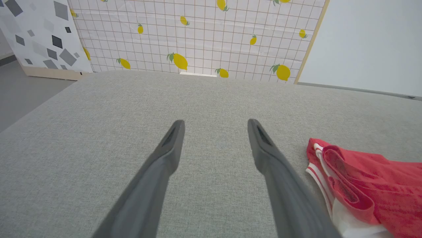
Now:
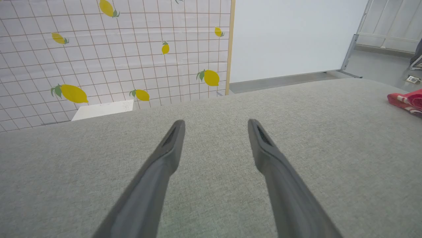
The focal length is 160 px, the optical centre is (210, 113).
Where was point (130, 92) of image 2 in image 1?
[216, 69]
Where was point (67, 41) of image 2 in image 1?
[188, 24]
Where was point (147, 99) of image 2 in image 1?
[226, 77]
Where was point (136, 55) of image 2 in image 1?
[230, 42]
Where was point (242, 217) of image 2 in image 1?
[296, 127]
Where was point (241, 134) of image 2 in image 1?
[304, 102]
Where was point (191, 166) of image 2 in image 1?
[274, 106]
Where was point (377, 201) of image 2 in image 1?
[371, 147]
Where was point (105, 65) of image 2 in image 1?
[206, 45]
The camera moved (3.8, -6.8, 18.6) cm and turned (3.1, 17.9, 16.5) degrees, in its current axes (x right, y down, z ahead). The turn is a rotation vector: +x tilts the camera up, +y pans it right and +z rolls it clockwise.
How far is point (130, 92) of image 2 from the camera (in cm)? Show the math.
Match in image 1: (216, 69)
Lens distortion: small
Corrected for the turn = (216, 69) rotated by (-3.1, -17.9, -16.5) degrees = (154, 84)
Parallax in x = 154 - 130 = 24 px
Pixels from centre = 154 - 210 = -56 px
Depth = (focal length * move right - pixels from centre * move ahead) / parallax = (160 * 3.8 - (-56) * 18.6) / 24 = (608 - (-1041.6)) / 24 = 1649.6 / 24 = 68.7 cm
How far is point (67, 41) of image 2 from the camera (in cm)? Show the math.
Match in image 1: (188, 24)
Lens distortion: too large to triangulate
Estimated depth ~ 53.1 cm
